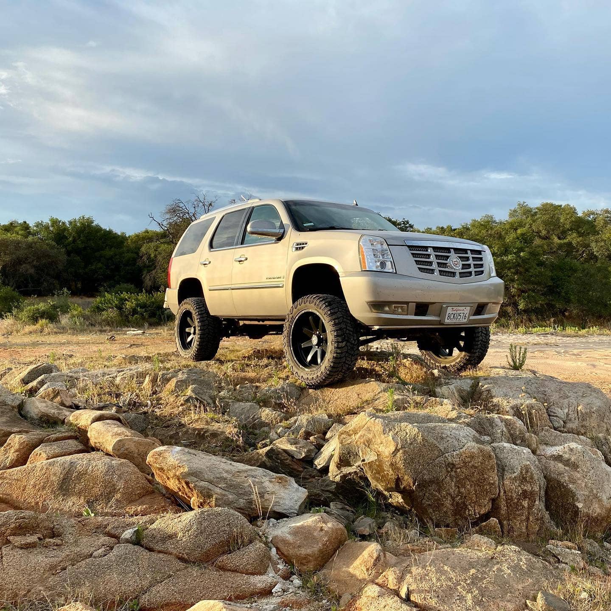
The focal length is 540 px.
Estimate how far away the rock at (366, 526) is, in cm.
363.5
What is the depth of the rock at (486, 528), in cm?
384.4
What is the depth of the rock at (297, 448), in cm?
469.1
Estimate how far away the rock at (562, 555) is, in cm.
352.0
